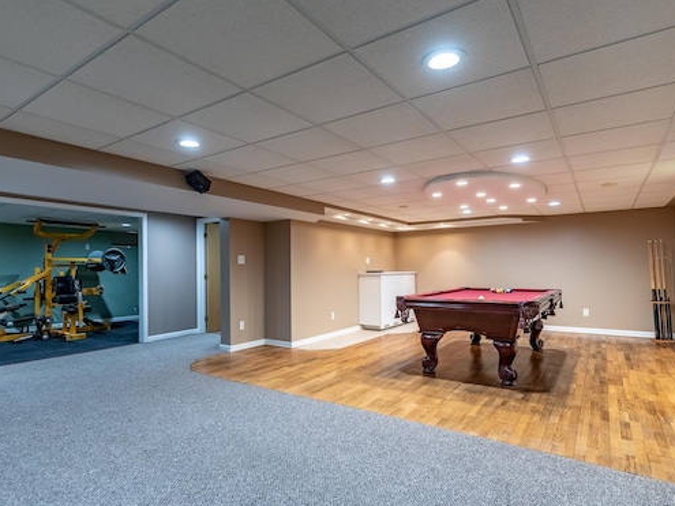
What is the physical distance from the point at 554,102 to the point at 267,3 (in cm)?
188

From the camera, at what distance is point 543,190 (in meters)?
4.92

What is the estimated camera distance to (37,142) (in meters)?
2.90

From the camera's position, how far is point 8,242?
789 cm

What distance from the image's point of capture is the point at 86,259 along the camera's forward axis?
7.51 metres

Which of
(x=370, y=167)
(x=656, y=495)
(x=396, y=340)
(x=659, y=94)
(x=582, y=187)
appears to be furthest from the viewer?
(x=396, y=340)

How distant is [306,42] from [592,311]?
736cm

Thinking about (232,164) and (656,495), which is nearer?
(656,495)

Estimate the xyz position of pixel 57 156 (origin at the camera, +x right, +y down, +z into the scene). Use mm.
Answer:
(-2193, -753, 3012)

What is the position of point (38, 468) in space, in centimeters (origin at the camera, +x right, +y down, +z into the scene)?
(-179, 129, 223)

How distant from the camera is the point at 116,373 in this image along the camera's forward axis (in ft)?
14.6

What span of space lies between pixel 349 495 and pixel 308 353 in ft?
11.8

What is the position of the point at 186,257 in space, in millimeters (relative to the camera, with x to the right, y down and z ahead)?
(-2844, 88, 7214)

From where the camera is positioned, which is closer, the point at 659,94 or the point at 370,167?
the point at 659,94

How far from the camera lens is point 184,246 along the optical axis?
7206 millimetres

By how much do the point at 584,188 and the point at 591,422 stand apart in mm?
3172

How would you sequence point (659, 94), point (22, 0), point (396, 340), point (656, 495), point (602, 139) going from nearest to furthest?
point (22, 0) → point (656, 495) → point (659, 94) → point (602, 139) → point (396, 340)

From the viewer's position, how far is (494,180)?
13.9 feet

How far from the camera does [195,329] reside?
24.0ft

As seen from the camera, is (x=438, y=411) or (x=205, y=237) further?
(x=205, y=237)

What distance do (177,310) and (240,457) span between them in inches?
204

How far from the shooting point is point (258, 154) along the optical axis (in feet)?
11.3

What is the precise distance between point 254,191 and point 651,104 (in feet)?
12.1
